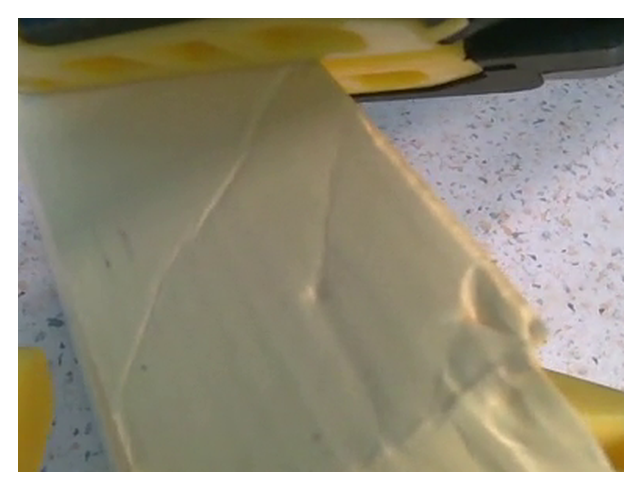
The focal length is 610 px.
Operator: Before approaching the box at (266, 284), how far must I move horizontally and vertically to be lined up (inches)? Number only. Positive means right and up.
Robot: [0.1, 1.3]
